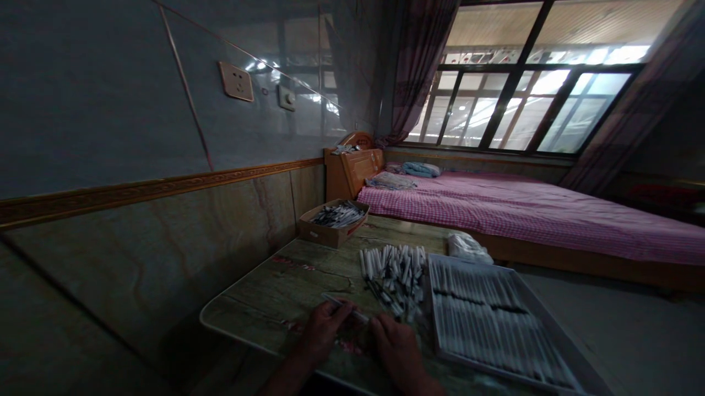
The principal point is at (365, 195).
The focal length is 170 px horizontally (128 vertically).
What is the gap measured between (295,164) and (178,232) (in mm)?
501

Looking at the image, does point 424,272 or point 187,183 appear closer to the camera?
point 187,183

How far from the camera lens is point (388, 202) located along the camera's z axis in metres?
1.045

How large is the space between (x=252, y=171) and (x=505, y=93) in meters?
2.760

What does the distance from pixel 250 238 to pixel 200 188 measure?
0.301 meters

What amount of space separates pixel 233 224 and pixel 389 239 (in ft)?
1.801

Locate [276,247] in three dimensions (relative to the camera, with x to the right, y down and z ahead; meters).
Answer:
(-0.403, 0.312, 0.782)

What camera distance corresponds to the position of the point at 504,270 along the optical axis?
1.769 feet

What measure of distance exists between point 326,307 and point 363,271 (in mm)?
181

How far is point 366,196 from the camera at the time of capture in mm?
1079

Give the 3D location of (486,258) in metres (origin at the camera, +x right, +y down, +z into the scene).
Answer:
(0.377, 0.262, 0.542)

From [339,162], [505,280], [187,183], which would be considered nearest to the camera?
[187,183]

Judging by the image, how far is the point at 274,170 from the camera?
675 mm

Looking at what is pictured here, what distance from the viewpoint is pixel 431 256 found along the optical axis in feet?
1.878

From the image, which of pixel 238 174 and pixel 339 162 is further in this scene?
pixel 339 162

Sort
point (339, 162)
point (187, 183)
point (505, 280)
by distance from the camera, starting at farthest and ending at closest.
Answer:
point (339, 162) > point (505, 280) > point (187, 183)

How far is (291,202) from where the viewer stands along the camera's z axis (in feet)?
2.750

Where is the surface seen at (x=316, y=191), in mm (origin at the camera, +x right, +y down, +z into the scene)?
(-304, -35, 1071)

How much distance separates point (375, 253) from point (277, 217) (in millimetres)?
476

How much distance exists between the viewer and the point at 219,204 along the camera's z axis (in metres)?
0.508

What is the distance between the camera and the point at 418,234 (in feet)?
2.459

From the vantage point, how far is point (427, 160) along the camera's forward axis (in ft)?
8.791
